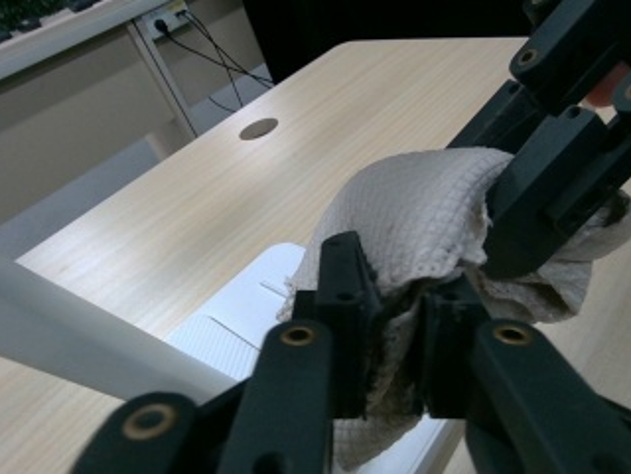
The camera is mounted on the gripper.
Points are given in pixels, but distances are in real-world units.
Q1. What is the distance between the point at (594, 95) and the point at (403, 374), measured point to point? Answer in a sentence.
A1. The distance of the point at (594, 95) from the point at (403, 374) is about 4.0 inches.

Q2. Distance from camera: which is greater, the point at (594, 95) or the point at (432, 60)? Answer in a sentence.
A2. Of the point at (594, 95) and the point at (432, 60), the more remote from the camera is the point at (432, 60).

Q3. From this vantage point, how far off is the point at (139, 129)? Answer in a sentence.
A3. The point at (139, 129) is at a depth of 63.6 inches.

